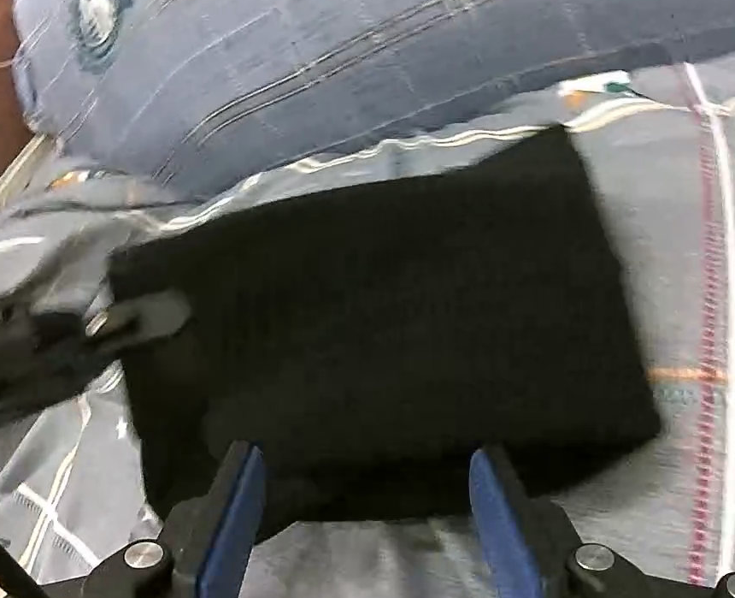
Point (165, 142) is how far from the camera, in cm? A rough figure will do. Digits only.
59
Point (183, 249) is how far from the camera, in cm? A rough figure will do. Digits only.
21
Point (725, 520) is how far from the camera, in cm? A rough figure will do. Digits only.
14
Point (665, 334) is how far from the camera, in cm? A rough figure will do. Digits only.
19
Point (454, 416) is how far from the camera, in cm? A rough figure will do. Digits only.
17
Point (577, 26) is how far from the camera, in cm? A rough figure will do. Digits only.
35
